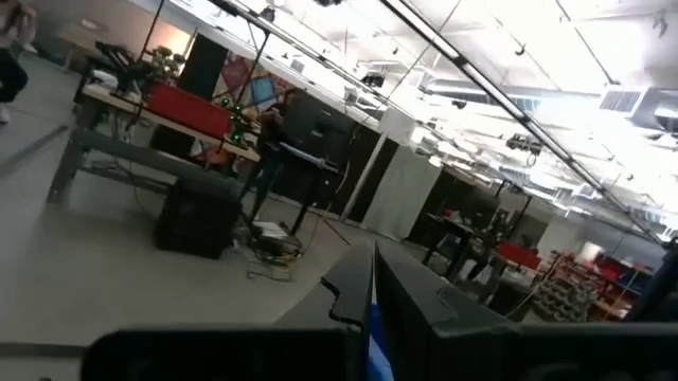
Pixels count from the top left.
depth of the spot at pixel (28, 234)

approximately 201 centimetres

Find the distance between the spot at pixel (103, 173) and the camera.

approximately 259 centimetres

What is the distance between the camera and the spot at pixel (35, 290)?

approximately 164 centimetres

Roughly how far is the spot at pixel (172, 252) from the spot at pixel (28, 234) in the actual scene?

approximately 82 centimetres

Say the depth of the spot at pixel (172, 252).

approximately 254 centimetres

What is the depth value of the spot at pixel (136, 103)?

approximately 244 centimetres

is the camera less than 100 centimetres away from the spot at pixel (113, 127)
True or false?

false

